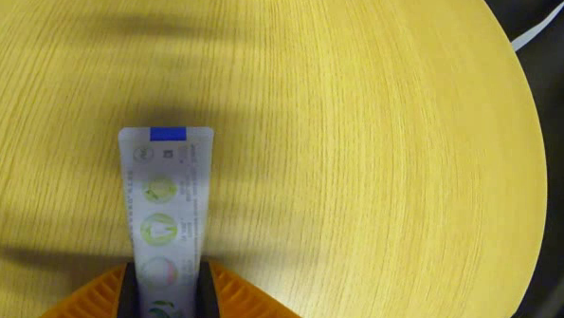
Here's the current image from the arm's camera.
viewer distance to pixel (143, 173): 10.3 cm
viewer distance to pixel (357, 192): 18.2 cm
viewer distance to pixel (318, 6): 22.0 cm
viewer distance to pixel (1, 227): 10.7 cm
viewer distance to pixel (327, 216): 17.1 cm
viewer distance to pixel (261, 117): 17.3 cm
